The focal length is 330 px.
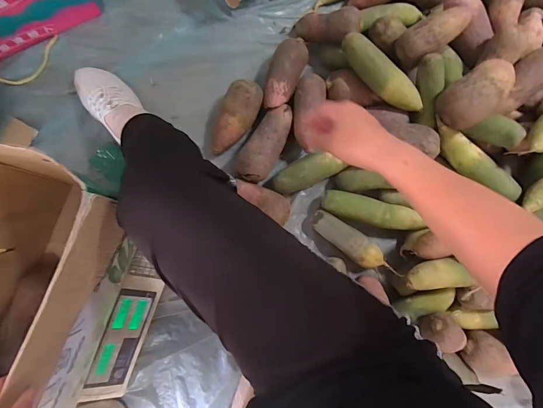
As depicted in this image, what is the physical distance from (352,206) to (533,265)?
418mm

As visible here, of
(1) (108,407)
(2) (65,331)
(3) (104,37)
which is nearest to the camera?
(2) (65,331)

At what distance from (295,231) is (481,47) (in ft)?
1.809

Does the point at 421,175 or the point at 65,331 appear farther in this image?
the point at 65,331

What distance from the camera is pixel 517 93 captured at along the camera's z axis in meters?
0.668

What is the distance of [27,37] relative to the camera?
65.6cm

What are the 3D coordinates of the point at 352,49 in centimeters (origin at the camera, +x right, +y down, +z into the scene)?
(15.9, -30.1, 64.2)

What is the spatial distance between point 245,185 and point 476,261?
0.436 metres

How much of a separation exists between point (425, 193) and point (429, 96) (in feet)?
1.356

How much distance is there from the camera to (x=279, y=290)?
36.8 centimetres

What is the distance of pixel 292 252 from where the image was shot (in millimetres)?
375

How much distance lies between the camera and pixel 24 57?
2.222 ft

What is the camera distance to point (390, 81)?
2.119ft

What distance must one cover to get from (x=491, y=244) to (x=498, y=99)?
45.7cm

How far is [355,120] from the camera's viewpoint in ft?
1.232

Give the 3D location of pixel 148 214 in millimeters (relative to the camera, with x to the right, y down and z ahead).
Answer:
(-117, 10, 313)

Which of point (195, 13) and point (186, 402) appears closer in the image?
point (186, 402)

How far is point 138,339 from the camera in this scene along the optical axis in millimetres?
641

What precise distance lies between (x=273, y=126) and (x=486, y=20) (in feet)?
1.599

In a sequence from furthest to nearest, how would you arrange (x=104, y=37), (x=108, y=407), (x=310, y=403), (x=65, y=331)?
(x=104, y=37), (x=108, y=407), (x=65, y=331), (x=310, y=403)

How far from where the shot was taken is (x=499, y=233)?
10.83 inches

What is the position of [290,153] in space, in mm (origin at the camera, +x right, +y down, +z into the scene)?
(42, -111, 727)

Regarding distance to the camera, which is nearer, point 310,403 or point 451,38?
point 310,403
